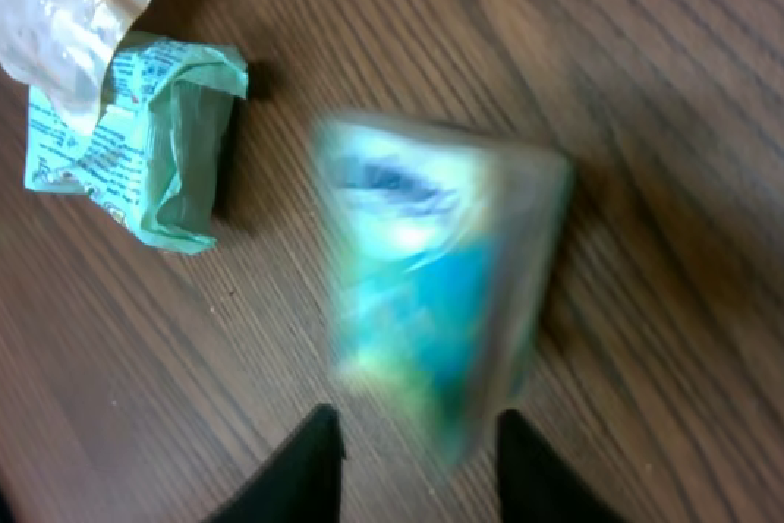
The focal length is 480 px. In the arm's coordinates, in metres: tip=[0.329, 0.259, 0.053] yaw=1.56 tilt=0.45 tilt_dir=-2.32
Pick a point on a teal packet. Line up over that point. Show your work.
Teal packet: at (144, 164)
Where the gripper would land: (495, 344)
Offset right in the picture: about -0.102 m
Offset up in the picture: about 0.056 m
Picture right, in the arm's axes = (cos(yaw), sin(yaw)) = (cos(1.56), sin(1.56)) = (0.011, 1.000)
Picture up, in the arm's axes = (-sin(yaw), cos(yaw)) = (-1.000, 0.011)
Move = offset right * picture right + offset up * picture up = -0.102 * (0.011, 1.000) + 0.056 * (-1.000, 0.011) = (-0.057, -0.101) m
New position = tip + move = (0.329, 0.259) + (-0.057, -0.101) = (0.272, 0.158) m
Distance to move = sqrt((-0.057)^2 + (-0.101)^2) = 0.116 m
Lined up before moving (within 0.02 m)? 0.116 >= 0.02, so no
